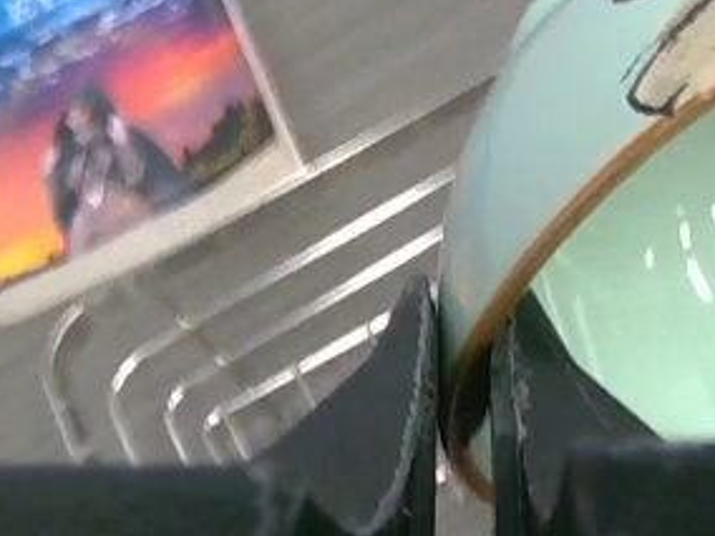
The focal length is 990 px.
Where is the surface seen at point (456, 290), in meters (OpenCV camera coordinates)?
(0.012, 0.003, 0.123)

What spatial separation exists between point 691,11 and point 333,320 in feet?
1.04

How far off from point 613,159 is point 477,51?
357 millimetres

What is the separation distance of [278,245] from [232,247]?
0.065ft

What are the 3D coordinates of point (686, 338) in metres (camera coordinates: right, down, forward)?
(0.063, 0.014, 0.185)

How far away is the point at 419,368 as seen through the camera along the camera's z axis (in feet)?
0.35

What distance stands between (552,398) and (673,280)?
9.8cm

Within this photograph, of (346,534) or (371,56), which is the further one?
(371,56)

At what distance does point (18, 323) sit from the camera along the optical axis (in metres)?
0.44

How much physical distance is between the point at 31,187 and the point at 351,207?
5.29 inches

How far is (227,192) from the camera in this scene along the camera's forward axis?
412 millimetres

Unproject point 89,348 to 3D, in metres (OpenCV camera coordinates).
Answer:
(-0.109, 0.032, 0.430)

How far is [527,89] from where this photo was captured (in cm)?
12.1

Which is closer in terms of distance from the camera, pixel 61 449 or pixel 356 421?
pixel 356 421

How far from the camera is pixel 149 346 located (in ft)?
1.39

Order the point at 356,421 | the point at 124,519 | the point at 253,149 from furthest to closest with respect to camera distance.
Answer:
the point at 253,149 > the point at 356,421 > the point at 124,519

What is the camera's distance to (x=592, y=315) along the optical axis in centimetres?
18.4

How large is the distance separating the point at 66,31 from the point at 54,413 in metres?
0.17

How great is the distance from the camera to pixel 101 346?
42.9cm

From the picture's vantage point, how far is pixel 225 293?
425 millimetres

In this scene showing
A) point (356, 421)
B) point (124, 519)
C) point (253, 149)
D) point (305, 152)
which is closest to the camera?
point (124, 519)

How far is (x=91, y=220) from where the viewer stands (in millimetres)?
422

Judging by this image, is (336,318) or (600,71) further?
(336,318)
